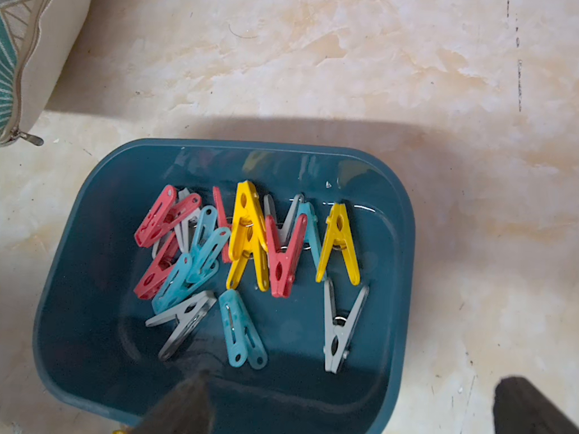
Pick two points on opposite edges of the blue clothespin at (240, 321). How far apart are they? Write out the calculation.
Real size: about 4.8 cm
Opposite edges: (235, 290), (248, 359)
Size in pixels = sqrt((248 - 235)^2 + (359 - 290)^2) = 70 px
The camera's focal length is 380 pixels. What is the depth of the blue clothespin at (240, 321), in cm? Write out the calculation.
Depth = focal length * real size / size in pixels = 380 * 4.8 / 70 = 26.1 cm
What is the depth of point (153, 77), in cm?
38.7
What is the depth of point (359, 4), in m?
0.352
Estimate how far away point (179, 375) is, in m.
0.278
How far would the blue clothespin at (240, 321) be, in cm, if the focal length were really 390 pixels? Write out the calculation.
Depth = focal length * real size / size in pixels = 390 * 4.8 / 70 = 26.7 cm
